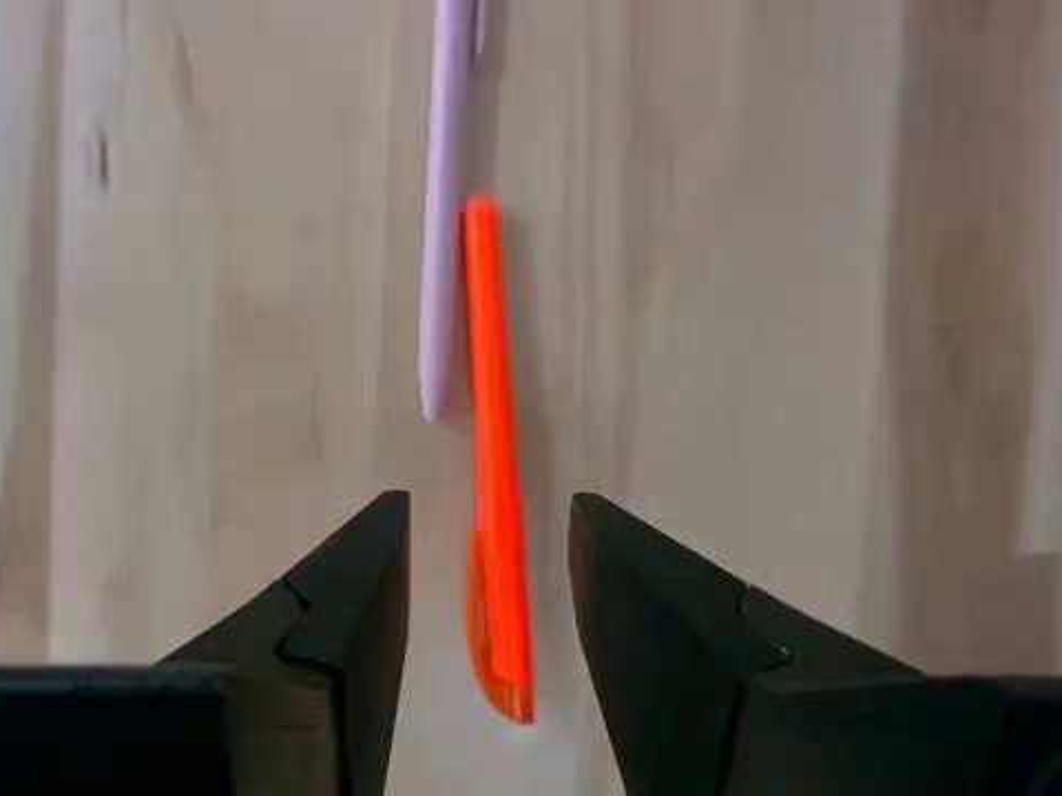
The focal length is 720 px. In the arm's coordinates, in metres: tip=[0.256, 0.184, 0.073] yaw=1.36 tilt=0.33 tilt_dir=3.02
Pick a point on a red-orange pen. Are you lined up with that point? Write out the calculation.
Red-orange pen: pixel (498, 589)
Where the gripper would land: (486, 475)
Error right in the image ≈ 0.003 m
Error up in the image ≈ -0.029 m
Image right, in the arm's axes = (cos(yaw), sin(yaw)) = (cos(1.36), sin(1.36)) = (0.209, 0.978)
Image up, in the arm's axes = (-sin(yaw), cos(yaw)) = (-0.978, 0.209)
Move = error right · image right + error up · image up = 0.003 · (0.209, 0.978) + (-0.029) · (-0.978, 0.209) = (0.029, -0.003) m
New position = tip + move = (0.256, 0.184) + (0.029, -0.003) = (0.285, 0.181) m
Length of the move = √(0.029² + (-0.003)²) = 0.029 m
Lined up (within 0.02 m)? 0.029 ≥ 0.02, so no
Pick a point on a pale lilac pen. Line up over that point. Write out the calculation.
Pale lilac pen: pixel (459, 43)
Where the gripper would land: (486, 475)
Error right in the image ≈ -0.006 m
Error up in the image ≈ 0.107 m
Image right, in the arm's axes = (cos(yaw), sin(yaw)) = (cos(1.36), sin(1.36)) = (0.209, 0.978)
Image up, in the arm's axes = (-sin(yaw), cos(yaw)) = (-0.978, 0.209)
Move = error right · image right + error up · image up = -0.006 · (0.209, 0.978) + 0.107 · (-0.978, 0.209) = (-0.106, 0.016) m
New position = tip + move = (0.256, 0.184) + (-0.106, 0.016) = (0.150, 0.200) m
Length of the move = √((-0.106)² + 0.016²) = 0.107 m
Lined up before moving (within 0.02 m)? 0.107 ≥ 0.02, so no
